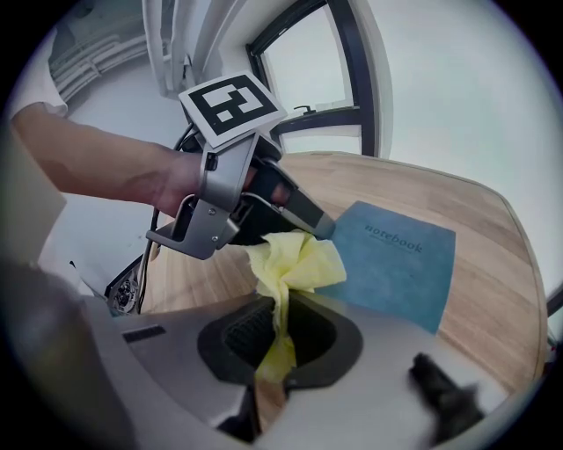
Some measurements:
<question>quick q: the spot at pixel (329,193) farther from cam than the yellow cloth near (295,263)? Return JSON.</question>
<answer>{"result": true}</answer>
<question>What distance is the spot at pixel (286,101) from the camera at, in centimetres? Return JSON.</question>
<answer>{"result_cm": 88.1}</answer>
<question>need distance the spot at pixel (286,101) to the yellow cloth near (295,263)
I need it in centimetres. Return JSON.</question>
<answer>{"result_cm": 132.4}</answer>
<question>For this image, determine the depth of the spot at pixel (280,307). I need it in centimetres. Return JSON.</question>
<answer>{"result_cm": 8.9}</answer>
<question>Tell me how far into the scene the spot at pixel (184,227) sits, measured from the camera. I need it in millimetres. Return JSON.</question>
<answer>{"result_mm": 96}</answer>
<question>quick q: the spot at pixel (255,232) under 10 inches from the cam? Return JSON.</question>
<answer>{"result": true}</answer>
